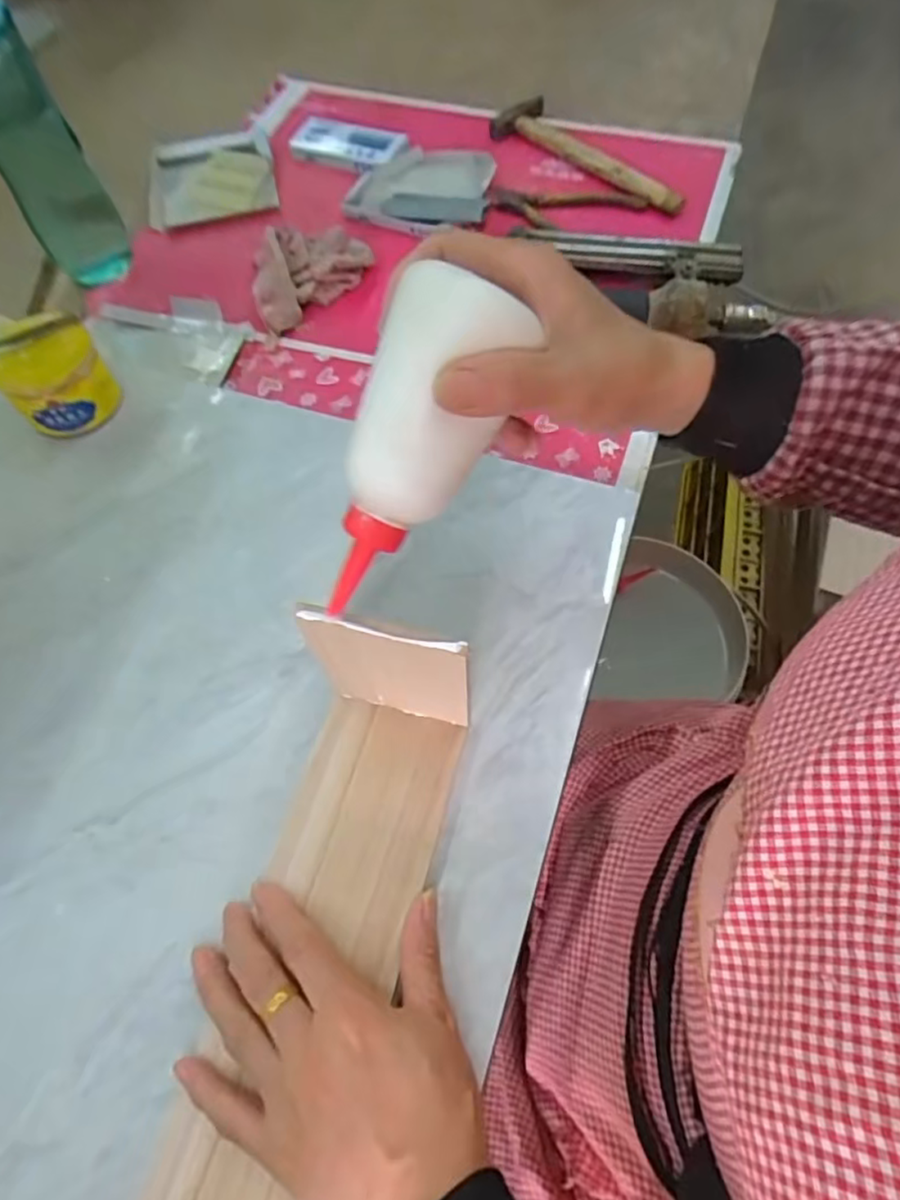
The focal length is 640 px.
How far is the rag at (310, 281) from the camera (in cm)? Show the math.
Opposite edges: (254, 264), (373, 264)
True size ≈ 11.6 cm
Size in pixels = 373 - 254 = 119 px
Depth = focal length * true size / size in pixels = 640 * 11.6 / 119 = 62.4 cm
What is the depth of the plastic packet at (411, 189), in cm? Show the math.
Opposite edges: (345, 197), (488, 204)
True size ≈ 15.0 cm
Size in pixels = sqrt((488 - 345)^2 + (204 - 197)^2) = 143 px
Depth = focal length * true size / size in pixels = 640 * 15.0 / 143 = 67.1 cm
